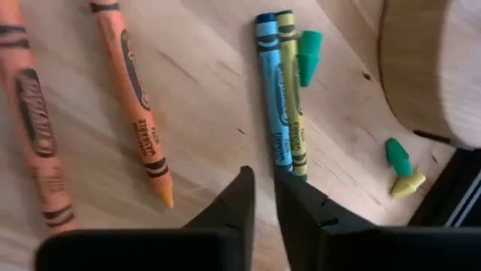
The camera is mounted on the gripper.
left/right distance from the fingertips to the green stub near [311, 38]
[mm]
Right by 19 millimetres
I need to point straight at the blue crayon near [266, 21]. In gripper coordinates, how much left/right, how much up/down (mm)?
Left by 2 millimetres and up by 64 millimetres
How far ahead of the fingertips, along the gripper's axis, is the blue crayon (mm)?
16 millimetres
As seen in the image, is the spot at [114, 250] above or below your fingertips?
Below
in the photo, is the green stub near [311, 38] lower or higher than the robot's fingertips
Higher
